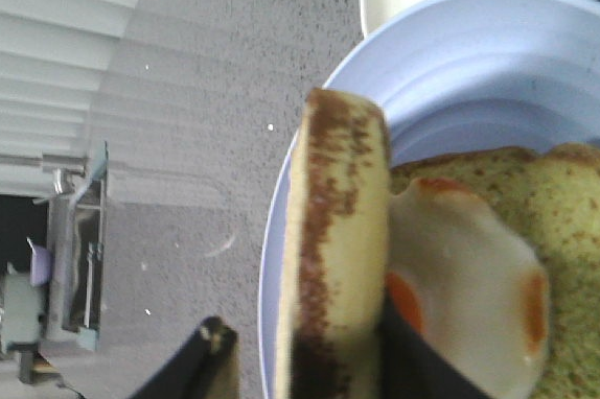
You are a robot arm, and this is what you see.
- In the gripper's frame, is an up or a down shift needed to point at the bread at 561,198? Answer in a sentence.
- Shift up.
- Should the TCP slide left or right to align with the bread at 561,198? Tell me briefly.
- Confirmed: right.
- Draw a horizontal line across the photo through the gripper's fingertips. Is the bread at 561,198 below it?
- No.
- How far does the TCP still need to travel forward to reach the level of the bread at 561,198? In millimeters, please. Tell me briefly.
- 32mm or so.
